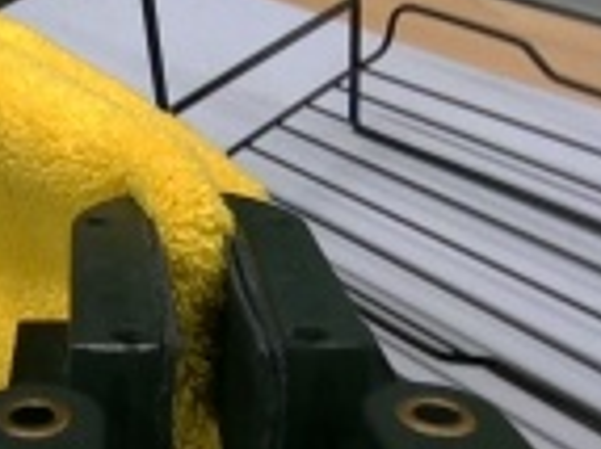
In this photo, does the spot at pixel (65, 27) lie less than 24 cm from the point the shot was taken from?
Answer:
No
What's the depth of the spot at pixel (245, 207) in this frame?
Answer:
The estimated depth of the spot at pixel (245, 207) from the camera is 11.2 cm.
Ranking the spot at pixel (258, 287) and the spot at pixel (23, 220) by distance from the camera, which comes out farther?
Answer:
Depth comparison of the spot at pixel (258, 287) and the spot at pixel (23, 220): the farther is the spot at pixel (23, 220).
